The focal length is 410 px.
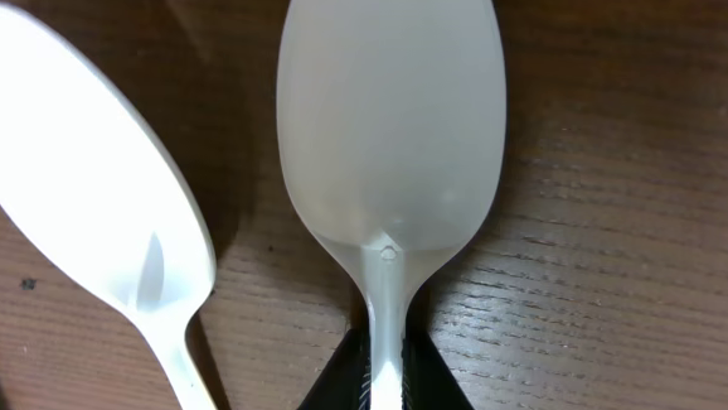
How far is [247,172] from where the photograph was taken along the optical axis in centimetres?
7.8

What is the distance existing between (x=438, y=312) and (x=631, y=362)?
46mm

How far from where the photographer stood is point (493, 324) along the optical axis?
0.089 m

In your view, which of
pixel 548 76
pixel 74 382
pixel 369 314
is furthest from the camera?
pixel 74 382

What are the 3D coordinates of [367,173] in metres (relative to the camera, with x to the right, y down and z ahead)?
(0.001, -0.006, 0.073)

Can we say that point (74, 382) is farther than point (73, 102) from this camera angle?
Yes

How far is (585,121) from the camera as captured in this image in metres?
0.065

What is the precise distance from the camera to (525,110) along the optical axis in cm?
6.5

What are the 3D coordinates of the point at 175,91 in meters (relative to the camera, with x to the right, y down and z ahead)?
(-0.032, -0.020, 0.072)

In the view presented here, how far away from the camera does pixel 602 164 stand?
68 mm

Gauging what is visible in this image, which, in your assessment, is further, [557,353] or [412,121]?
[557,353]

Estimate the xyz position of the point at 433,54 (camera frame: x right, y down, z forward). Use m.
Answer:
(0.011, -0.023, 0.062)

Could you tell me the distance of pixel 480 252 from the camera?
0.080 meters

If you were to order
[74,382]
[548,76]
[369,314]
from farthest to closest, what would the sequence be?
[74,382], [369,314], [548,76]

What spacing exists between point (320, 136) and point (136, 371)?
0.293 feet

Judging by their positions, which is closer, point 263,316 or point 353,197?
point 353,197

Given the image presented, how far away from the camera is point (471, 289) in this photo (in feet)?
0.277

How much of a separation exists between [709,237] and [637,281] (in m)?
0.015

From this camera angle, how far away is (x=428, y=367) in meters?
0.071

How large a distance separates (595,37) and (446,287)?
5.2cm

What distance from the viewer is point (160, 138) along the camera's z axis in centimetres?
7.7
